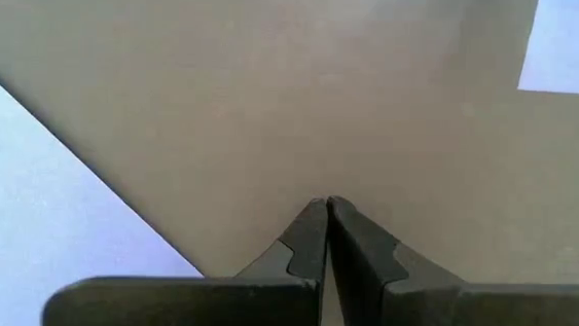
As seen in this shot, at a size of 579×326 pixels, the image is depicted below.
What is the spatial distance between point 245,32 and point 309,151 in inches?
1.98

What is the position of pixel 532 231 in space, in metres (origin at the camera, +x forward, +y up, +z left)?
(0.095, -0.020, -0.071)

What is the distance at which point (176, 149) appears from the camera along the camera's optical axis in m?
0.114

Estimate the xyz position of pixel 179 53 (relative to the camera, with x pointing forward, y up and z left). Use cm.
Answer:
(12.0, 3.9, 4.0)

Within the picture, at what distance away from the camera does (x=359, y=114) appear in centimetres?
11.2

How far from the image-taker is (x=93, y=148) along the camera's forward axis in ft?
0.378

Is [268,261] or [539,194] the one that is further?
[539,194]

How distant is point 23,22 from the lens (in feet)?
0.414

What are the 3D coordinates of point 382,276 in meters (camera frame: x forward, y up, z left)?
(0.060, -0.021, -0.017)

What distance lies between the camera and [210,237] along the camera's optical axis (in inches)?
4.24

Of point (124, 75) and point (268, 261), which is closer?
point (268, 261)

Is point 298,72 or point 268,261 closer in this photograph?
point 268,261

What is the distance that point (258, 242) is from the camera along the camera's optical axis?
0.106 meters

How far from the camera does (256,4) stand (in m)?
0.123

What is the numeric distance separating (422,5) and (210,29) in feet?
0.255

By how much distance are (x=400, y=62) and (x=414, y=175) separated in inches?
1.58

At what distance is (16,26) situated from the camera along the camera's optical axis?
12.6cm

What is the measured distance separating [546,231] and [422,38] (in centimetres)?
7.4

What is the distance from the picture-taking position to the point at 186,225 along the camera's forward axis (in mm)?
109

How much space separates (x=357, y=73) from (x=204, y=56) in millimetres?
55

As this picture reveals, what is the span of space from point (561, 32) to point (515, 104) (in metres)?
0.033
